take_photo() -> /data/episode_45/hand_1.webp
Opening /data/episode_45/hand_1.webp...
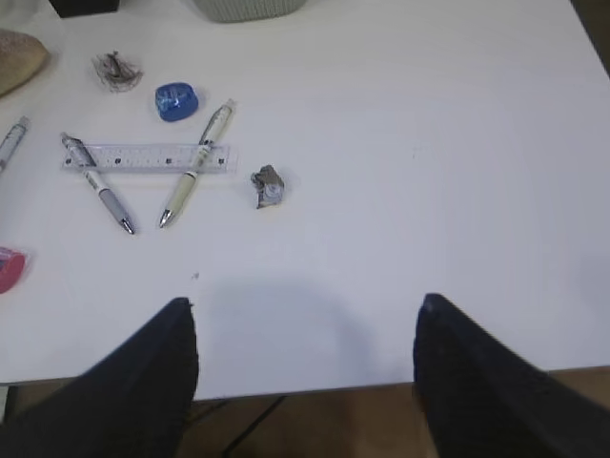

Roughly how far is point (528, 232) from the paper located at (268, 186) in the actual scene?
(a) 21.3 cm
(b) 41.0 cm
a
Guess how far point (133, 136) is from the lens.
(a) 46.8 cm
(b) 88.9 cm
a
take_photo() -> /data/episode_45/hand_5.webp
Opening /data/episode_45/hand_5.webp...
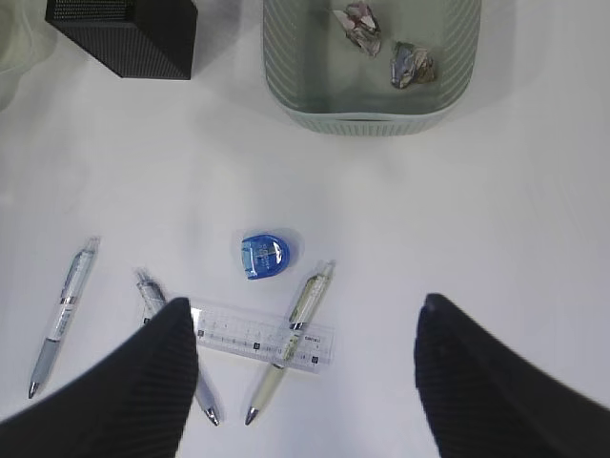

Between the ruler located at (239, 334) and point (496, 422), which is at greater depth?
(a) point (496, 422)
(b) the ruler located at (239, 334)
b
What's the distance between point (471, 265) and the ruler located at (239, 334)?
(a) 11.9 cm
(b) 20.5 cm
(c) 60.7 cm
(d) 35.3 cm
b
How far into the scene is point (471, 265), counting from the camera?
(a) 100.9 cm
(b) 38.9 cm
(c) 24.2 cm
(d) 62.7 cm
b
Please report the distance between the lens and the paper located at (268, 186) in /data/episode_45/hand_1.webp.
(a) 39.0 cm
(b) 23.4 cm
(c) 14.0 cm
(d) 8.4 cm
a
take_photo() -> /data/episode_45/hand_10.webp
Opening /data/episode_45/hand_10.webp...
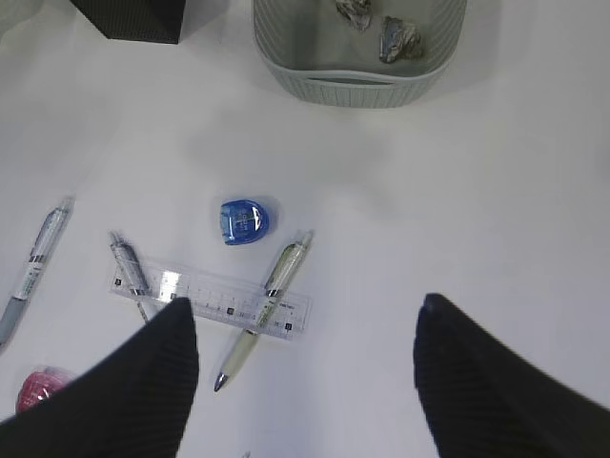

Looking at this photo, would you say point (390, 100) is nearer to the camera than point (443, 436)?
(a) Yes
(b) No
b
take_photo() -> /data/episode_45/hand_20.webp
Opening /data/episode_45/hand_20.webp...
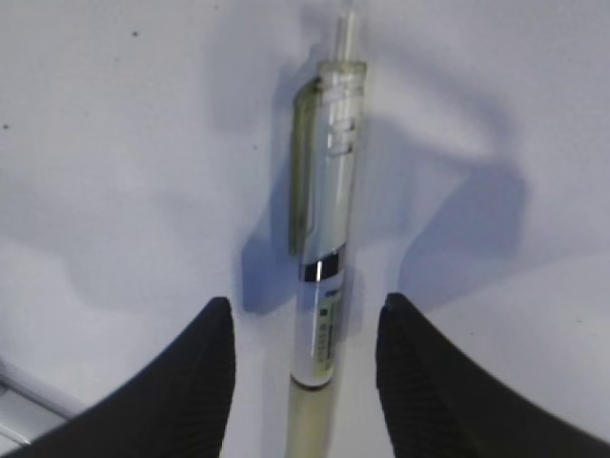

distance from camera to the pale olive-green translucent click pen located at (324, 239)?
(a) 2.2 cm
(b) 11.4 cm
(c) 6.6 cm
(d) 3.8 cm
b
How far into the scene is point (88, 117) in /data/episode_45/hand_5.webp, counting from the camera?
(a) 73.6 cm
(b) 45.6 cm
b
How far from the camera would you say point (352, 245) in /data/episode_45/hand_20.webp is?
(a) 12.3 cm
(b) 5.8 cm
a
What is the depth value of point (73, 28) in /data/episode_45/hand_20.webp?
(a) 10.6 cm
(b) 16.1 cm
a
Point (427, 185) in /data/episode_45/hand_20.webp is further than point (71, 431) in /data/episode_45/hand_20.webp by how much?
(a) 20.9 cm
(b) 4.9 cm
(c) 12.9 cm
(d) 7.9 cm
b
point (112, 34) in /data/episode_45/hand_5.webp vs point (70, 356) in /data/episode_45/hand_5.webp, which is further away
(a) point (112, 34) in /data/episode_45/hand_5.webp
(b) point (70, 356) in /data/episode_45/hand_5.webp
b
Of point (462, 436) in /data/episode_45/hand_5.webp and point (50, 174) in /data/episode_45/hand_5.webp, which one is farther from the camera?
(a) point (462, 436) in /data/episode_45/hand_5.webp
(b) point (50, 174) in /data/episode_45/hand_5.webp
b
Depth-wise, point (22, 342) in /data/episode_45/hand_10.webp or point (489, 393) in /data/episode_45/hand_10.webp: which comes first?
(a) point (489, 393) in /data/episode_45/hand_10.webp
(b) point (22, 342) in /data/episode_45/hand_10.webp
a
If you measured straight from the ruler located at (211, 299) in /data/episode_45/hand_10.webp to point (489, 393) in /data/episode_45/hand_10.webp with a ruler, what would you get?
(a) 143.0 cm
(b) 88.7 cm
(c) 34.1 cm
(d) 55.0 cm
c
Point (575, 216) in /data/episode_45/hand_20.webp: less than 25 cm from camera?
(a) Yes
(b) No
a
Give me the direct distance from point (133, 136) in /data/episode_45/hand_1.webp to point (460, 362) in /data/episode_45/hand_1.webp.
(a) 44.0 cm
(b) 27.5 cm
a
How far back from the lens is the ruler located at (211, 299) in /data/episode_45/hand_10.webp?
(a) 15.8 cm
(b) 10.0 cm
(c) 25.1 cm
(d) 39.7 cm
d
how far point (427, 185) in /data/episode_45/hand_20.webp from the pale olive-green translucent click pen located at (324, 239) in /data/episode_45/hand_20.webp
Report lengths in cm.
2.9 cm
